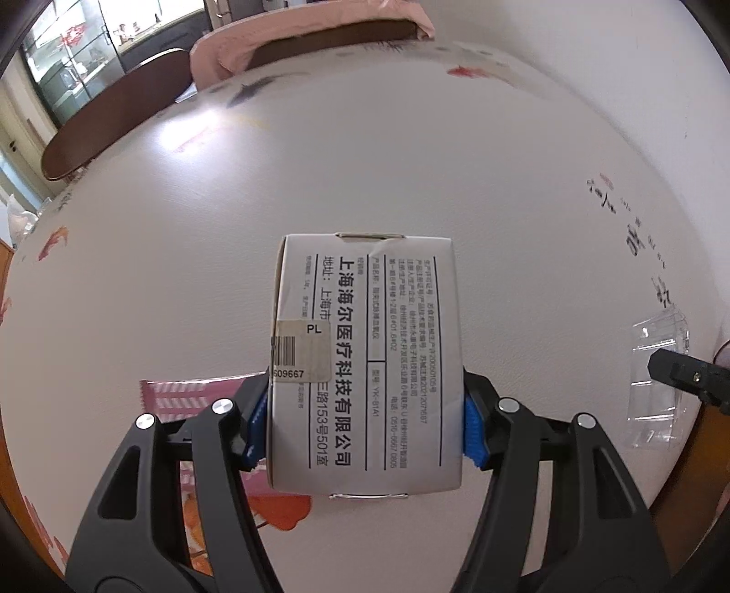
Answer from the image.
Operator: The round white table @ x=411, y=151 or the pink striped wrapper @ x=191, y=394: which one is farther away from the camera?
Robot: round white table
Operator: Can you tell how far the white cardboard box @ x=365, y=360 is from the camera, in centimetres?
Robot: 8.8
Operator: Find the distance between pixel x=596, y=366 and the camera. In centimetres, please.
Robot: 16.5
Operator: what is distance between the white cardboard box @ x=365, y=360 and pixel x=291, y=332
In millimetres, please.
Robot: 26
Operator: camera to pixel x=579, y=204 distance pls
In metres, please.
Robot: 0.232
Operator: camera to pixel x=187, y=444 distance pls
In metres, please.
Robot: 0.060
